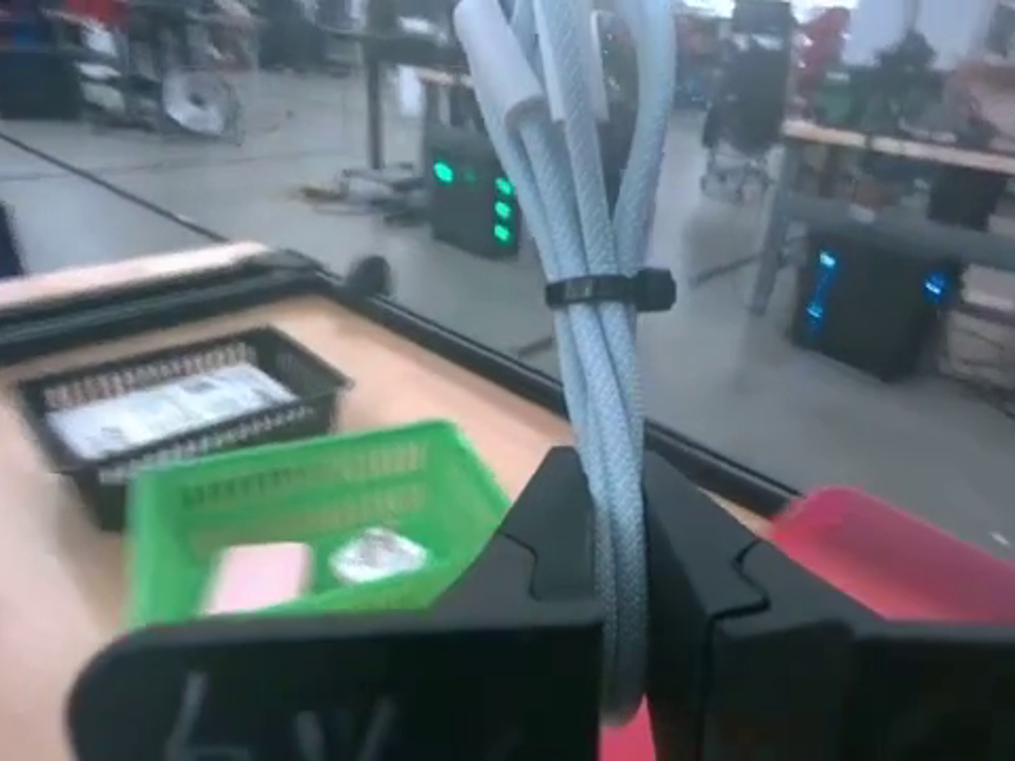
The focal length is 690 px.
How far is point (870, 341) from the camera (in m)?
2.713
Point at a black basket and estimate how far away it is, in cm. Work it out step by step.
Pixel: (301, 419)
Edges: (54, 463), (298, 347)
Size in the image = sqrt((298 - 54)^2 + (463 - 347)^2) = 270 px
Physical size: about 15.9 cm
Depth = focal length * physical size / size in the image = 690 * 15.9 / 270 = 40.6 cm
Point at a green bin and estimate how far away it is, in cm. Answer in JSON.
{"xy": [398, 478], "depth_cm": 37.8}
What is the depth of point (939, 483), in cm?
199.3
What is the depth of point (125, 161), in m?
4.146
